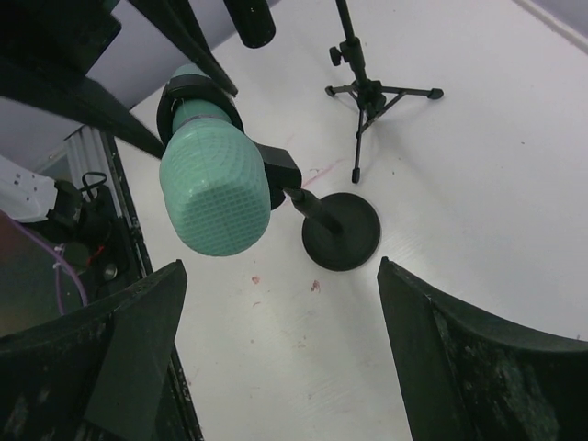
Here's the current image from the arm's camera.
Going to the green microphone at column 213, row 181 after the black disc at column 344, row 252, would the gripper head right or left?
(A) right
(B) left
(B) left
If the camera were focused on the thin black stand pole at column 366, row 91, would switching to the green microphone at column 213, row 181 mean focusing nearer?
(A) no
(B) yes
(B) yes
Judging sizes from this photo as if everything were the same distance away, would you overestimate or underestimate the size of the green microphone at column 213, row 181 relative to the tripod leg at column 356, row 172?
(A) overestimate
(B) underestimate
(A) overestimate
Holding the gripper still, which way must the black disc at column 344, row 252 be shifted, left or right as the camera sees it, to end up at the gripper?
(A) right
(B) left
(B) left
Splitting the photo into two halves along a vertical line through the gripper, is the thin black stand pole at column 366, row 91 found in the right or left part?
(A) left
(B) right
(B) right
